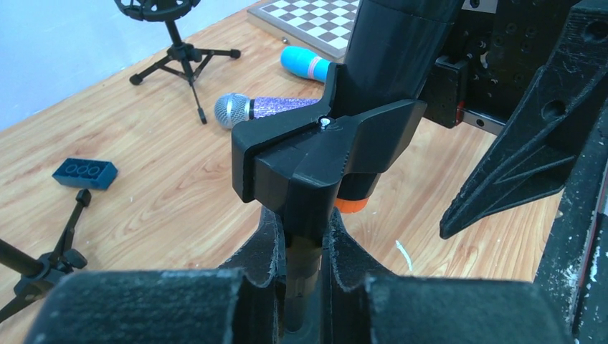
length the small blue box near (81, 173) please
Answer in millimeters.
73

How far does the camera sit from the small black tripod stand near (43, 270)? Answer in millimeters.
273

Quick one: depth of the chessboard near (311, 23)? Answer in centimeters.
61.0

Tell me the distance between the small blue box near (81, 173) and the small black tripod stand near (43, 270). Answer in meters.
0.147

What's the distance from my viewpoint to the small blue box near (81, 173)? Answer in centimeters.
38.2

